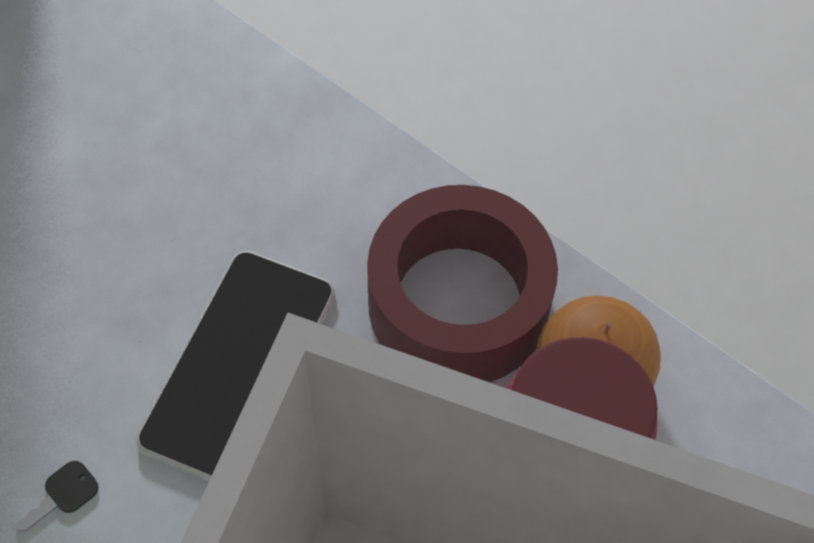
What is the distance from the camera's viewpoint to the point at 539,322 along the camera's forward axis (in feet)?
2.532

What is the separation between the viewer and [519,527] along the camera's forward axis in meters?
0.659

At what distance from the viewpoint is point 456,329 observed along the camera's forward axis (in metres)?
0.763

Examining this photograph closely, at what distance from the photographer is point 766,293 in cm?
173.8

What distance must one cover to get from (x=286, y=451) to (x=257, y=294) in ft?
0.760

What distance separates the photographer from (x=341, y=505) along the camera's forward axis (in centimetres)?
73.4

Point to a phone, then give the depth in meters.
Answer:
[226, 360], 0.795 meters

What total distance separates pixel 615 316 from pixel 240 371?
22.0 cm

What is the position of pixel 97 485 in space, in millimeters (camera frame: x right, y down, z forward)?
(-175, 121, 762)

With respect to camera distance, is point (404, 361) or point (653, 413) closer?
point (404, 361)

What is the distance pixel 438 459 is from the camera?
2.032 feet

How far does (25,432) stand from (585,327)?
32.7 centimetres

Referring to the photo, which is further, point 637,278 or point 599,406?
point 637,278

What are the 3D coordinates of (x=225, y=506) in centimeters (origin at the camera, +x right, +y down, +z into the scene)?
(-7.2, 9.3, 53.4)

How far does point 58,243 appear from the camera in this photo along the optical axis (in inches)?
33.09

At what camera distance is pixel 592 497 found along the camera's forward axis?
591 millimetres

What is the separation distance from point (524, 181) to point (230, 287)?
3.400 feet

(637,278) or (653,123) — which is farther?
(653,123)
